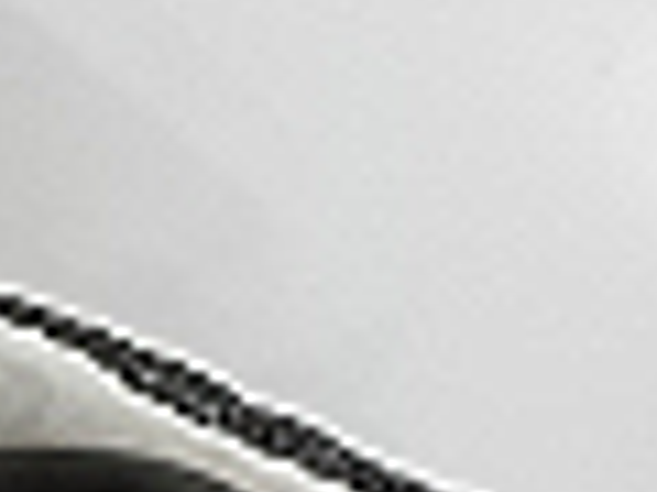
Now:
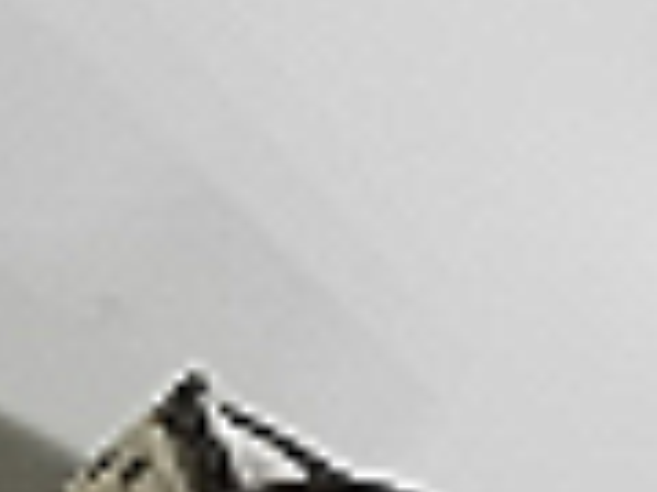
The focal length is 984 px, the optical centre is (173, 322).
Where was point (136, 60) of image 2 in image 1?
out of view
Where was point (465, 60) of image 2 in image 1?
out of view
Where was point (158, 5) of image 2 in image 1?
out of view
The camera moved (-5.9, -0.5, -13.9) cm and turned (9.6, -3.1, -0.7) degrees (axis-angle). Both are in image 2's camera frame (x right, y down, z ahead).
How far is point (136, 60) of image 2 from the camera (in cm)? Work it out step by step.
Match in image 1: out of view, so can't triangulate
Depth ≈ 44.4 cm
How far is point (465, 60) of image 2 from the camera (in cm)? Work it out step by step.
Match in image 1: out of view, so can't triangulate
Depth ≈ 52.9 cm
